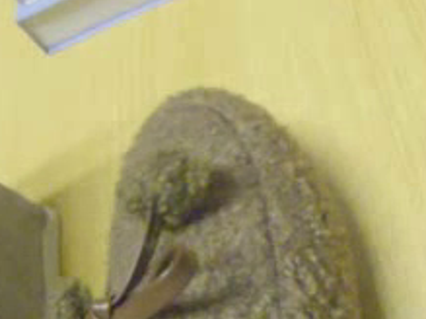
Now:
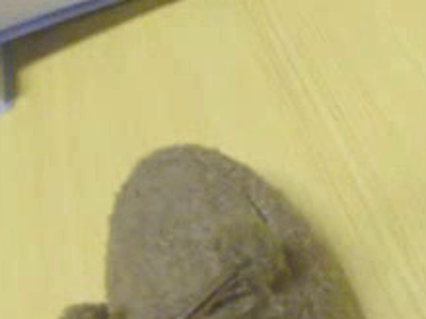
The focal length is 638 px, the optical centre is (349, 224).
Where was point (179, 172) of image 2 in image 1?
out of view
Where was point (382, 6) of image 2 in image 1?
out of view
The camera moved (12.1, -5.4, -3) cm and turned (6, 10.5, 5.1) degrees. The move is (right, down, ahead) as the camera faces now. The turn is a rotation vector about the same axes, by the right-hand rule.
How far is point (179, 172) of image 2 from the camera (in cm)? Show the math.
Same point in image 1: out of view, so can't triangulate
Depth by eye: about 25.5 cm
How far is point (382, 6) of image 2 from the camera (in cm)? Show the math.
Same point in image 1: out of view, so can't triangulate
Depth by eye: about 39.2 cm
